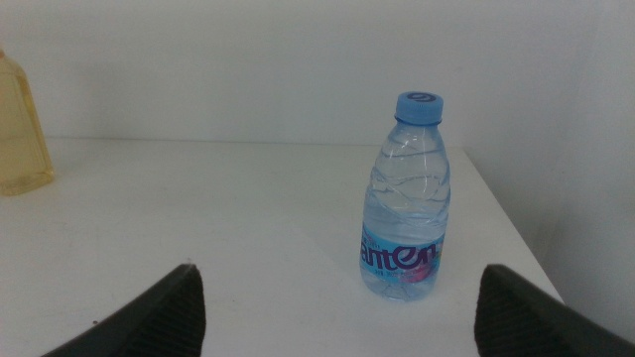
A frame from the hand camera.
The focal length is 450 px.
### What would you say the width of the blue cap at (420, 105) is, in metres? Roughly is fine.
Around 0.03 m.

